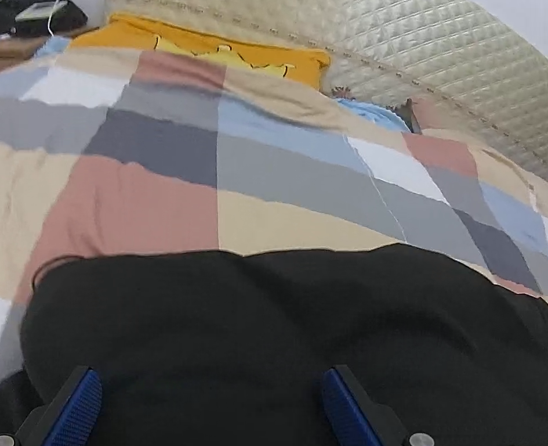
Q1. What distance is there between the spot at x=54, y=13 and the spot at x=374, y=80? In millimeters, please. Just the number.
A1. 1010

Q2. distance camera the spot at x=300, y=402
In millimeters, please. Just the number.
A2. 111

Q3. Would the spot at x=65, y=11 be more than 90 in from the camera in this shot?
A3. no

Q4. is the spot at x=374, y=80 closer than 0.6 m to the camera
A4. no

